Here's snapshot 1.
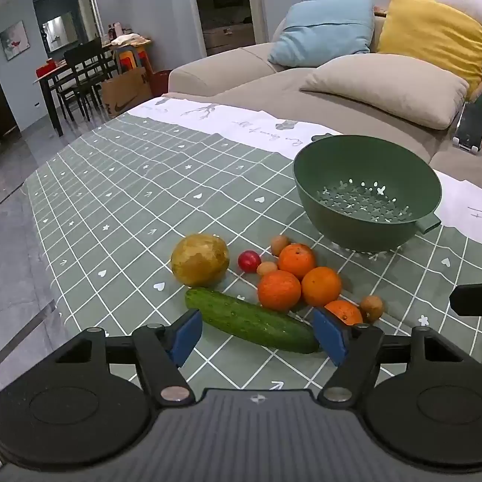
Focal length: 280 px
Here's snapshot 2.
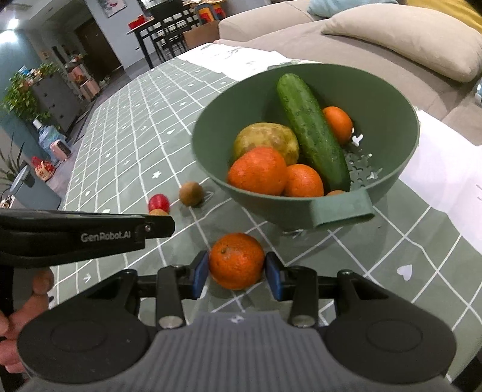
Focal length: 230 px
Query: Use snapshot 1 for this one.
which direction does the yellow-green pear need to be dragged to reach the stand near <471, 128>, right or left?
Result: right
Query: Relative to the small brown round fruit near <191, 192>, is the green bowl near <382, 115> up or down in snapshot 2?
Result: up
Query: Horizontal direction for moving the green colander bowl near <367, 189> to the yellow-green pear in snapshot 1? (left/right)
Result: left
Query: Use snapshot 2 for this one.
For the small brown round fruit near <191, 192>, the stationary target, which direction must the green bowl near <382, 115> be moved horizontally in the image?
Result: left
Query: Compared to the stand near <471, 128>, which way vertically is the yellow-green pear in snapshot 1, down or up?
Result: down
